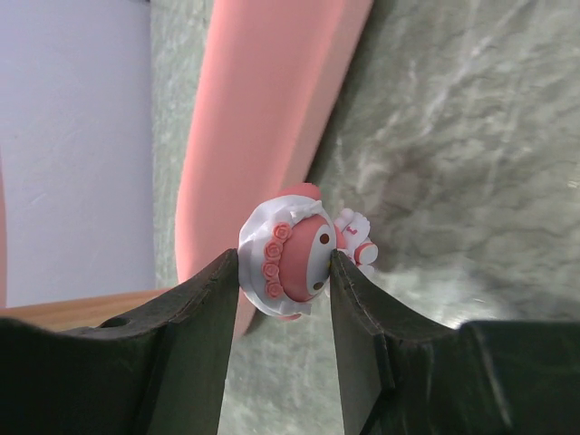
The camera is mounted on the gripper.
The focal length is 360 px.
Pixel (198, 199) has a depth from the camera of 0.340 m.
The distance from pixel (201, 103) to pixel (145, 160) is 0.380 m.
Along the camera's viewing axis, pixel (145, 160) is 0.654 m out.
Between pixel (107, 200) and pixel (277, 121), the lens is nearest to pixel (277, 121).
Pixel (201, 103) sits 0.326 m from the camera.
